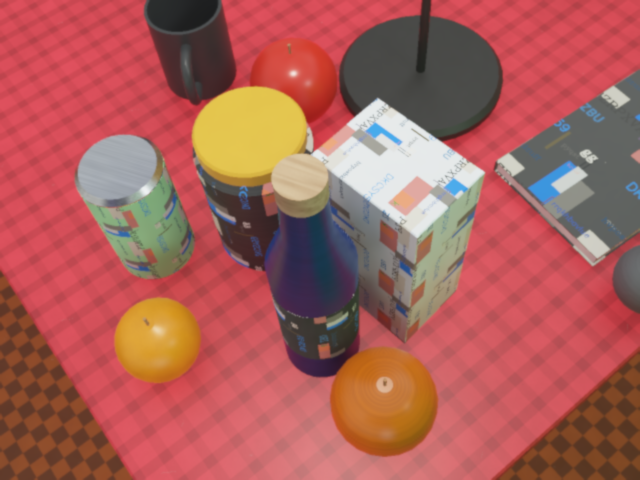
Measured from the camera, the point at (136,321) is 21.1 inches away.
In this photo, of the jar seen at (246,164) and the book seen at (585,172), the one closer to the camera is the jar.
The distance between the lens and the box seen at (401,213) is 17.3 inches.
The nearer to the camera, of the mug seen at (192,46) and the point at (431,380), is the point at (431,380).
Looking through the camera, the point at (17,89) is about 29.1 inches away.
